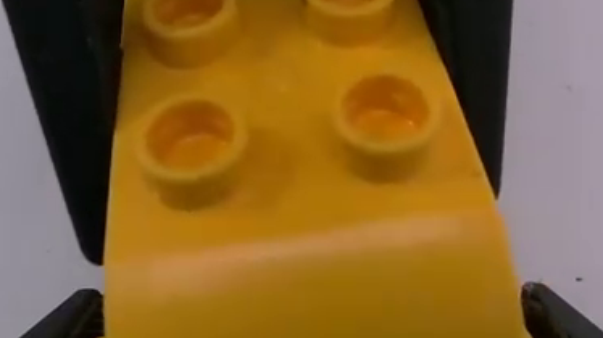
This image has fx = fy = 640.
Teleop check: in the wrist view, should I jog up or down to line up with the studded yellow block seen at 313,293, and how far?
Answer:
up by 3.1cm
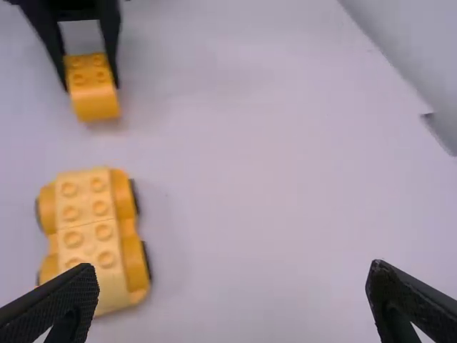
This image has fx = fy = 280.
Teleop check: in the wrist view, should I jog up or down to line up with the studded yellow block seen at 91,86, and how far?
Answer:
up by 4.0cm
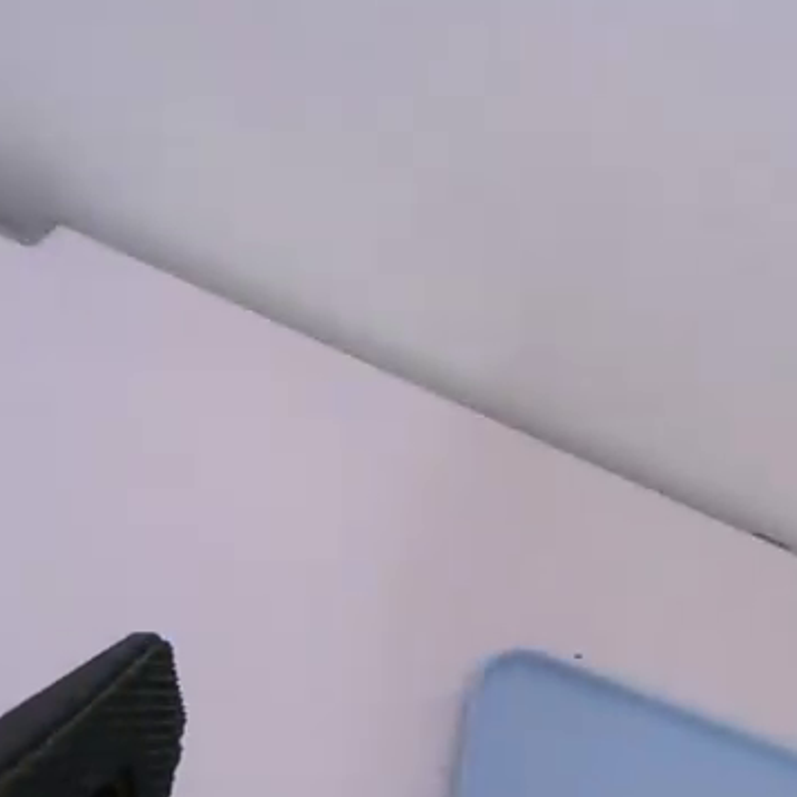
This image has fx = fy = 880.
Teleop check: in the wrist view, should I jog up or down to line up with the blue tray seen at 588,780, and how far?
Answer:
down by 30.3cm
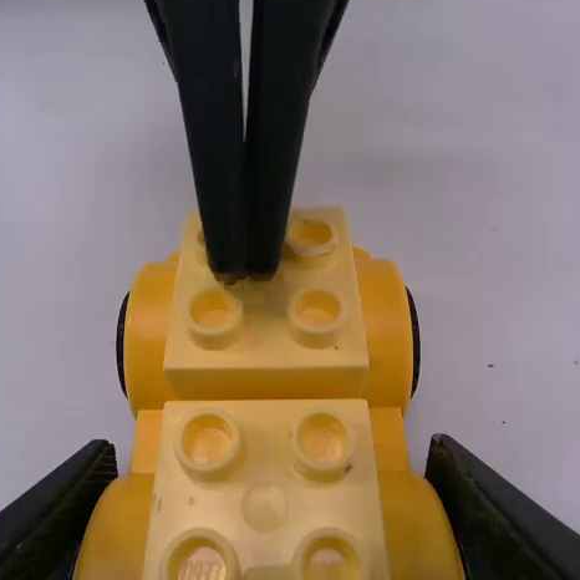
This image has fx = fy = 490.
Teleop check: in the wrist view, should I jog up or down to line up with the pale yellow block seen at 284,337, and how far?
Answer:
up by 3.0cm
